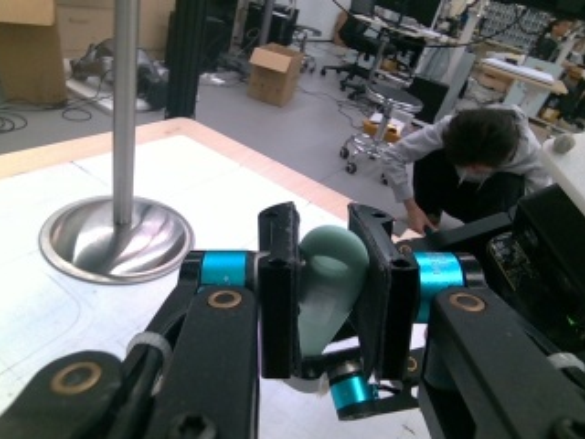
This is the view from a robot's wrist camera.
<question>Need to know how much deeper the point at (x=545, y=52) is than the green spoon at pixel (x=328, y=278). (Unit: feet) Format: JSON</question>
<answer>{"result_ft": 12.0}</answer>
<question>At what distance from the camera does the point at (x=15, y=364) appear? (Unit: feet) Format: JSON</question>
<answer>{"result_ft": 0.9}</answer>
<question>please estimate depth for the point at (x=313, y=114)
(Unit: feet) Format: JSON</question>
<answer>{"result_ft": 10.0}</answer>
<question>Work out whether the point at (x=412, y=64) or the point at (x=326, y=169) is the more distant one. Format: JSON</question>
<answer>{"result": "point at (x=412, y=64)"}</answer>
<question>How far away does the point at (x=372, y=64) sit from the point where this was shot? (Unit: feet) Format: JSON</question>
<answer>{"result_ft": 12.7}</answer>
